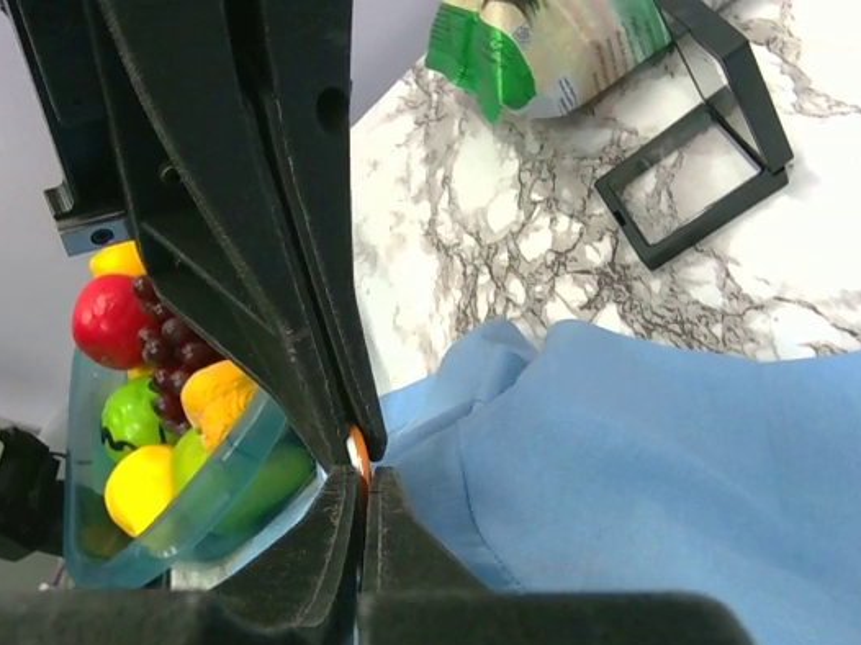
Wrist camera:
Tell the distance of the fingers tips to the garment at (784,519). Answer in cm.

Roughly 15.1 centimeters.

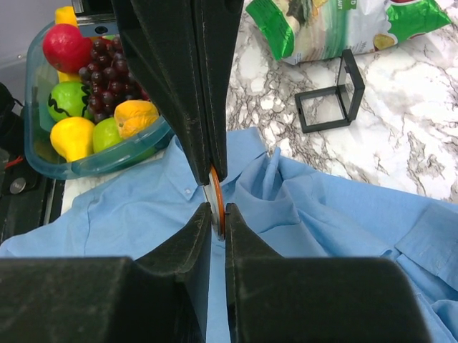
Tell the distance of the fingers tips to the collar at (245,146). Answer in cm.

Roughly 23.9 centimeters.

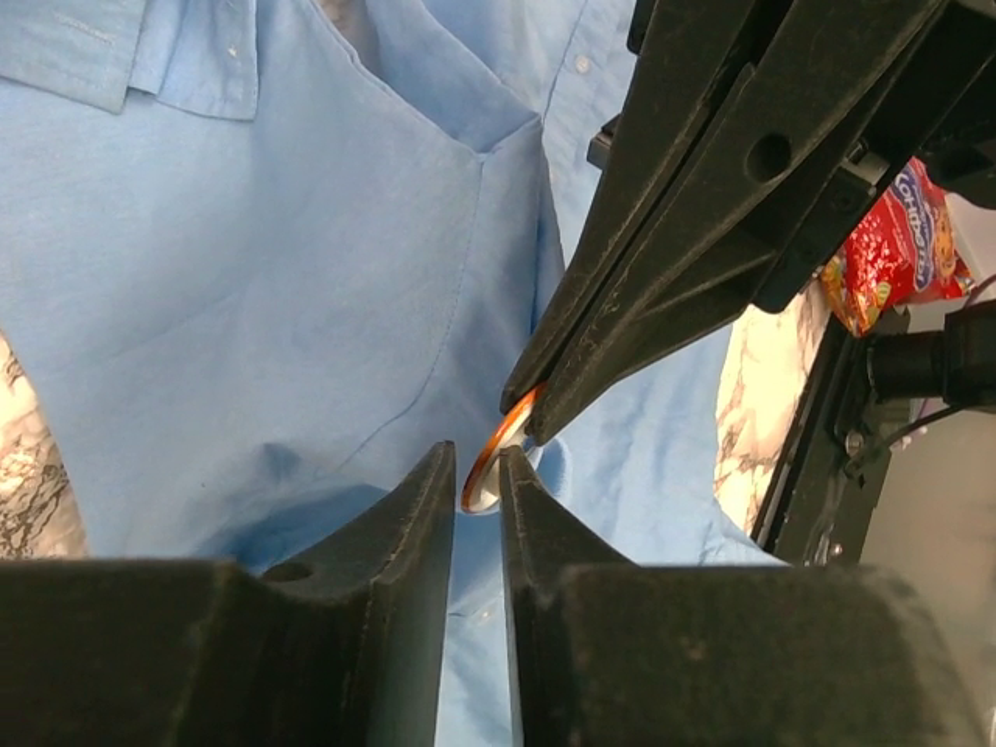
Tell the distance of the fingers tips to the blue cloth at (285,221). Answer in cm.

Roughly 17.8 centimeters.

